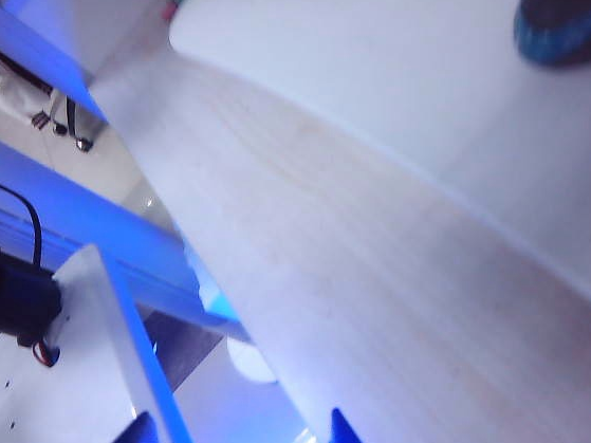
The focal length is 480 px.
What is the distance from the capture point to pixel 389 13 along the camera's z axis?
0.320m

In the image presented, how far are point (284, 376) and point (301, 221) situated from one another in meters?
0.115

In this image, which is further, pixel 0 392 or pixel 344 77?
pixel 0 392

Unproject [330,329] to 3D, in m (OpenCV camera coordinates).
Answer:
(0.023, 0.070, 0.311)

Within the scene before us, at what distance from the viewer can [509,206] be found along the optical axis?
21.7cm

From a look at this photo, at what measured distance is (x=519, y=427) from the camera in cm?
22.8

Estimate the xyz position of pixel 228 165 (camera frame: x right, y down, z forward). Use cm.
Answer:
(-6.2, -5.2, 45.0)

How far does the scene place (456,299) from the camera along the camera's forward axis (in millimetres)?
272

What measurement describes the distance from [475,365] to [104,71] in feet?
2.214

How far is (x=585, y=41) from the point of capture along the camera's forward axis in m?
0.212

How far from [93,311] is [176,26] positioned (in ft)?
0.988

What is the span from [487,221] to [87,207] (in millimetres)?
779

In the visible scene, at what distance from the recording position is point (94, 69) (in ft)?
2.347

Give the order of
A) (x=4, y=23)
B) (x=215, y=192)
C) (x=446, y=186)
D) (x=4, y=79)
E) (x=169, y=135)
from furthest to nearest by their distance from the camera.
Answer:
(x=4, y=79)
(x=4, y=23)
(x=169, y=135)
(x=215, y=192)
(x=446, y=186)

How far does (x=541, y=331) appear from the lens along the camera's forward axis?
24.0 cm

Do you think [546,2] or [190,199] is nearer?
[546,2]

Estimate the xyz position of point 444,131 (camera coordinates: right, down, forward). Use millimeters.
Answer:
(78, -47, 254)

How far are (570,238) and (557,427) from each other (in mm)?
91

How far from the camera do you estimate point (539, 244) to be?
0.202 meters

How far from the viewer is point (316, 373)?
11.91 inches

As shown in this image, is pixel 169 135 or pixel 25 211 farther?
pixel 25 211

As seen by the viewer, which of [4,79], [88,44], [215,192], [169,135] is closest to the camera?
[215,192]

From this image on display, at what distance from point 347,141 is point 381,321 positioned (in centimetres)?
14.9
